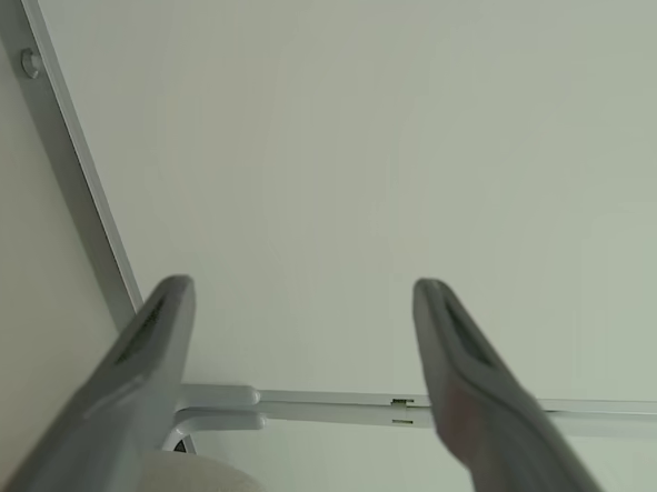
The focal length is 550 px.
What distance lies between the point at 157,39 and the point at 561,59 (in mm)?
418

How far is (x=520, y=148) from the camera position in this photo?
593mm

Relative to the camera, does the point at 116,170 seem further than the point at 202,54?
Yes

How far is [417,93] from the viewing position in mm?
583

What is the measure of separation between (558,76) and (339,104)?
8.55 inches

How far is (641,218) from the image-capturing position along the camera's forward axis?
0.610 m

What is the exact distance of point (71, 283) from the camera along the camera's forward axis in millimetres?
716

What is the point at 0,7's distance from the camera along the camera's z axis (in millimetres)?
554

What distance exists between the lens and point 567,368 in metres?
0.748

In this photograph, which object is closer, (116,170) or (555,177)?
(555,177)

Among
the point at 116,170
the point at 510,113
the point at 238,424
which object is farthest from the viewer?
the point at 238,424

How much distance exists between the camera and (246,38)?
58.3cm

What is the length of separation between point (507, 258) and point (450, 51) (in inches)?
10.02

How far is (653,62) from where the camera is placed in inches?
20.64

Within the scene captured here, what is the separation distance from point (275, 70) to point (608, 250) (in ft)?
1.391

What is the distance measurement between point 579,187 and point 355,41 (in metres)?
0.284

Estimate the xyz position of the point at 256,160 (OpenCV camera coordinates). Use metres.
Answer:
(-0.088, -0.103, 0.661)

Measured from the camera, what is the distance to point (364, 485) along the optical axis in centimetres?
94.4

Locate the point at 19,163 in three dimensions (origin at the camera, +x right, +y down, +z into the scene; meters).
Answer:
(-0.352, -0.094, 0.599)

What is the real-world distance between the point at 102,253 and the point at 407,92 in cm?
50.0

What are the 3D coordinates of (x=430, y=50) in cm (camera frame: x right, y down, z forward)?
(10.1, -19.3, 55.6)

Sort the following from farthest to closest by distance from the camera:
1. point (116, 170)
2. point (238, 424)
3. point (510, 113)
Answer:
point (238, 424)
point (116, 170)
point (510, 113)
